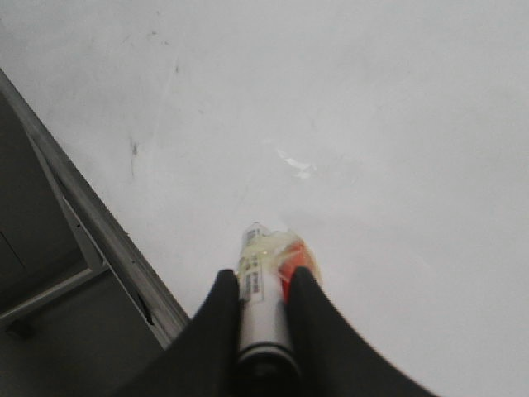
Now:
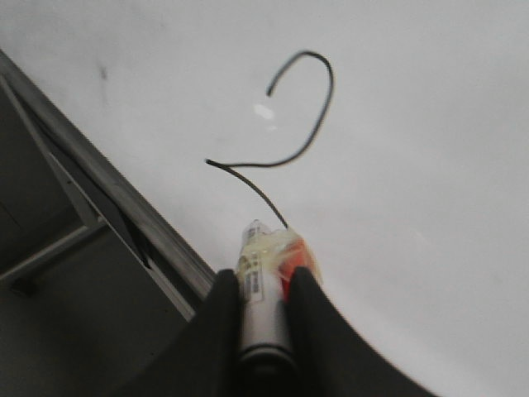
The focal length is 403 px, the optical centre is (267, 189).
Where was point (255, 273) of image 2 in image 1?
moved
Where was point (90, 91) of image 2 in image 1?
[119, 165]
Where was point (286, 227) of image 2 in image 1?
hidden
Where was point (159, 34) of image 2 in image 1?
[194, 120]
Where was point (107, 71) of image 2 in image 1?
[138, 148]
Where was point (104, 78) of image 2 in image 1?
[135, 154]
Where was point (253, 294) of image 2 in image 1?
moved
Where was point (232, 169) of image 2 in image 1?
hidden
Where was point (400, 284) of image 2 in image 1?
out of view
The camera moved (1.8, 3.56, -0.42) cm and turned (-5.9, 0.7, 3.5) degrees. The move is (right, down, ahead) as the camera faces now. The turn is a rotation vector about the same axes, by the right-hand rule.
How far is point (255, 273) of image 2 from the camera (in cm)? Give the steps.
Same point in image 1: it moved, so can't triangulate
Depth by eye ≈ 12.2 cm
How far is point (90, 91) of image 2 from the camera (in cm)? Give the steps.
Same point in image 1: (119, 165)
Lens distortion: small
Corrected for the turn = (119, 165) rotated by (5.9, -0.7, -3.5) degrees = (109, 132)
Shift in y = 132 - 91 = 41 px
Pixels from centre = 132 - 189 = -57 px
Depth = (focal length * move down - pixels from centre * move ahead) / shift = (403 * 3.56 - (-57) * (-0.42)) / 41 = (1434.68 - 23.94) / 41 = 1410.74 / 41 = 34.4 cm
